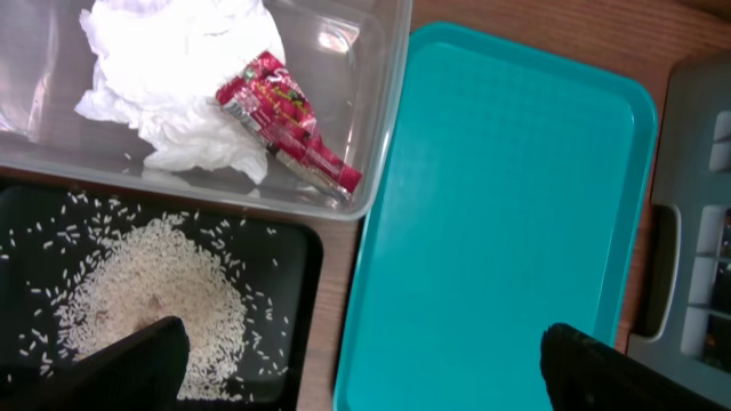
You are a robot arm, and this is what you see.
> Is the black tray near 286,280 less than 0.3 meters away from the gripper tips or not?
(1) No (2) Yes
2
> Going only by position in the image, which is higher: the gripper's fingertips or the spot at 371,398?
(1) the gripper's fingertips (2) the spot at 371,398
1
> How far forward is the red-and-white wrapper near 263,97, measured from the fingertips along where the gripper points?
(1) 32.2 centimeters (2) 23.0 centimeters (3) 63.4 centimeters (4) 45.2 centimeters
2
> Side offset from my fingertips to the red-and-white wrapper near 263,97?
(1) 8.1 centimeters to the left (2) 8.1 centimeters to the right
1
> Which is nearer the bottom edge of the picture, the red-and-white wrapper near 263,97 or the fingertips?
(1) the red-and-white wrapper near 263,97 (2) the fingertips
2
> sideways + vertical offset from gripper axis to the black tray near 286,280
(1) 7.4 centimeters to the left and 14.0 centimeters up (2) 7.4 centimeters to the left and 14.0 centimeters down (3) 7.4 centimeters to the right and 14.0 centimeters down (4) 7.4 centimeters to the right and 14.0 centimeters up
2
